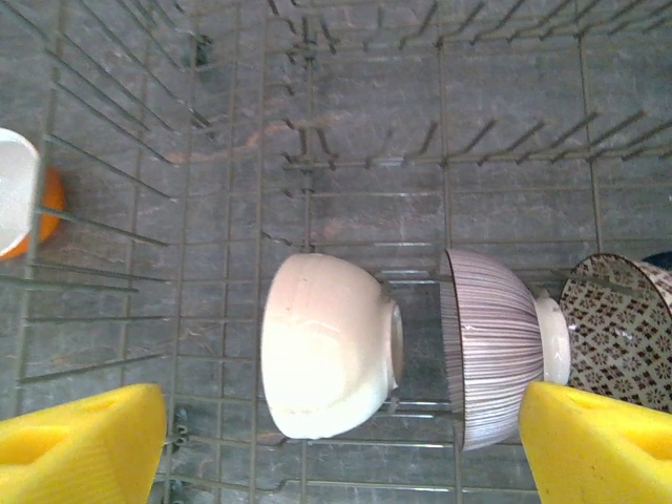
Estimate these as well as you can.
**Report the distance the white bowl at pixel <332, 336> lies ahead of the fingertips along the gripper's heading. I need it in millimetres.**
105 mm

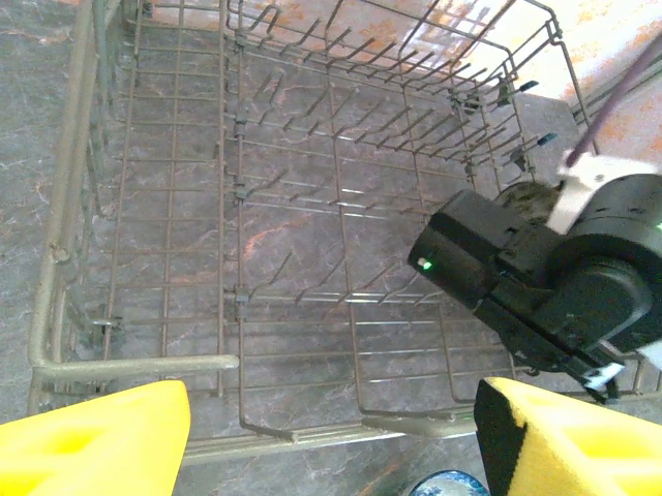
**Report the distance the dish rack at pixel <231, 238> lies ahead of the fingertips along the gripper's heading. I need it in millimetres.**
303 mm

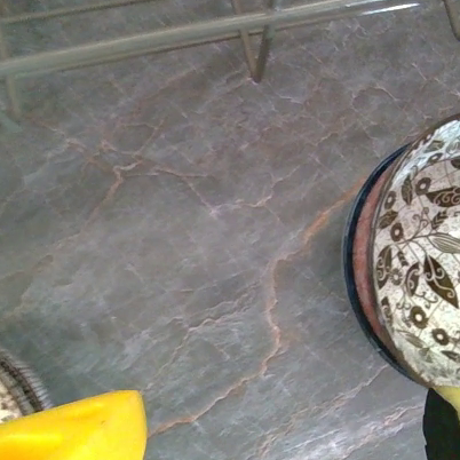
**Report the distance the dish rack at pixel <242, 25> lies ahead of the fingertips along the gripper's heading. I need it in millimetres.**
102 mm

